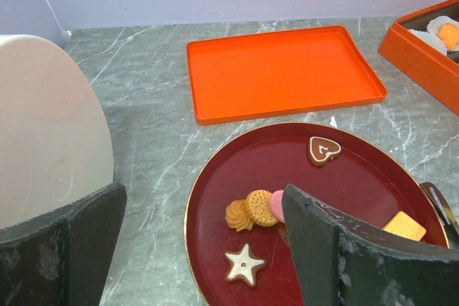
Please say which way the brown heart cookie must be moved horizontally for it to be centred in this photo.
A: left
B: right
A: left
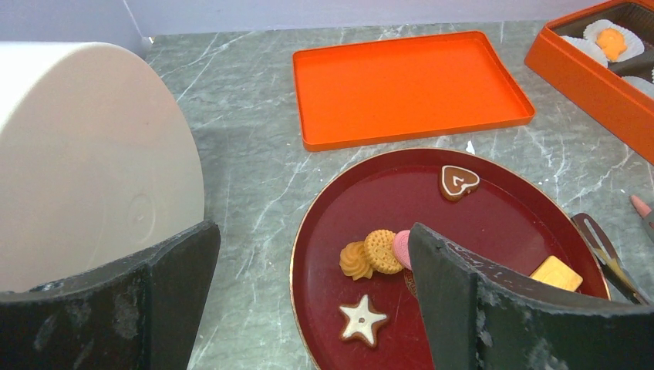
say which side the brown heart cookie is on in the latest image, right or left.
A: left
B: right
B: right
